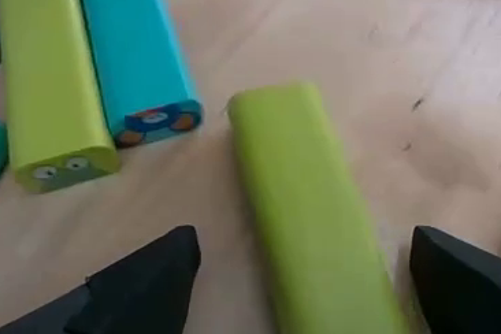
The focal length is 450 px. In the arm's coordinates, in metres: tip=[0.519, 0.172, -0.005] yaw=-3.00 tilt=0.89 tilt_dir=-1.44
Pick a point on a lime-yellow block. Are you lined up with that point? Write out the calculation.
Lime-yellow block: at (62, 151)
Spot straight below the gripper: (300, 247)
Error right in the image ≈ -0.056 m
Error up in the image ≈ 0.017 m
Image right, in the arm's axes = (cos(yaw), sin(yaw)) = (cos(-3.00), sin(-3.00)) = (-0.990, -0.141)
Image up, in the arm's axes = (-sin(yaw), cos(yaw)) = (0.141, -0.990)
Move = error right · image right + error up · image up = -0.056 · (-0.990, -0.141) + 0.017 · (0.141, -0.990) = (0.058, -0.009) m
Goal = tip + move = (0.519, 0.172) + (0.058, -0.009) = (0.577, 0.163) m
Distance to move = √(0.058² + (-0.009)²) = 0.059 m
Lined up (within 0.02 m)? 0.059 ≥ 0.02, so no
